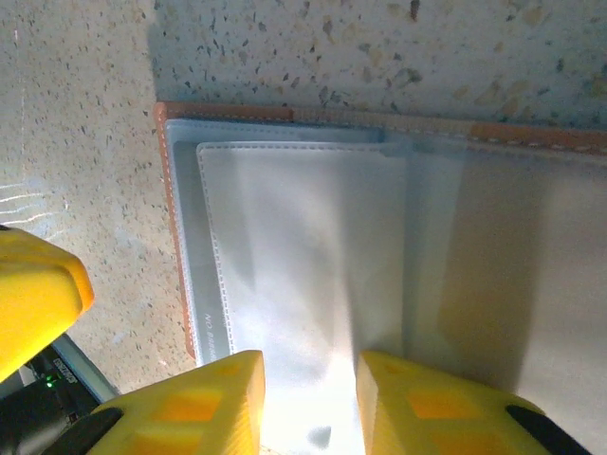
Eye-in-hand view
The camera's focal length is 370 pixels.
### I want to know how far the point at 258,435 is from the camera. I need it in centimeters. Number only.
8.4

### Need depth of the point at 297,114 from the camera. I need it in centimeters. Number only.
9.4

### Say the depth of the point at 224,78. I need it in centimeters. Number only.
10.7

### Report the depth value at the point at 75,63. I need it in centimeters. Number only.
16.6

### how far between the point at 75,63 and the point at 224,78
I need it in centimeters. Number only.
10.5

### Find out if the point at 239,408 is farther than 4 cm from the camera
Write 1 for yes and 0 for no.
1

